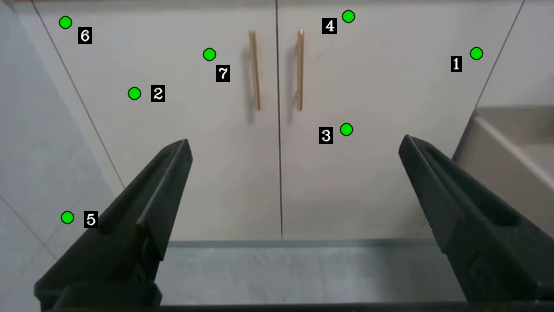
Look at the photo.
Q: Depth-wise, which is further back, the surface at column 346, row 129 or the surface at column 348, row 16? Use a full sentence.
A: Checking the surface at column 346, row 129 against the surface at column 348, row 16, the farther from the camera turns out to be the surface at column 346, row 129.
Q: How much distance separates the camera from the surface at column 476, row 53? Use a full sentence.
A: The distance from the camera to the surface at column 476, row 53 comes out to 0.497 m.
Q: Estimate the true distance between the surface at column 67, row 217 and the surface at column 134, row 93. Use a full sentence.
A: From the surface at column 67, row 217 to the surface at column 134, row 93 it is 0.295 m.
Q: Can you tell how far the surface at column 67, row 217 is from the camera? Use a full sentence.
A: The surface at column 67, row 217 appears at a camera distance of 0.572 m.
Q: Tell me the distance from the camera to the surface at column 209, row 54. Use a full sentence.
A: From the lens, the surface at column 209, row 54 is about 0.500 m away.
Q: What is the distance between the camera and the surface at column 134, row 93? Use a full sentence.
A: The distance between the lens and the surface at column 134, row 93 is 0.548 m.
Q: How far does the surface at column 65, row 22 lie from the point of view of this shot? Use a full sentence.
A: Seen from the camera, the surface at column 65, row 22 lies at a depth of 0.468 m.
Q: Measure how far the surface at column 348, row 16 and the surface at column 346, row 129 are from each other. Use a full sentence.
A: The actual distance between the surface at column 348, row 16 and the surface at column 346, row 129 is close to 0.222 m.
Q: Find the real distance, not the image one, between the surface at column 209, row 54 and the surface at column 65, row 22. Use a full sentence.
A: The distance from the surface at column 209, row 54 to the surface at column 65, row 22 is 0.246 m.
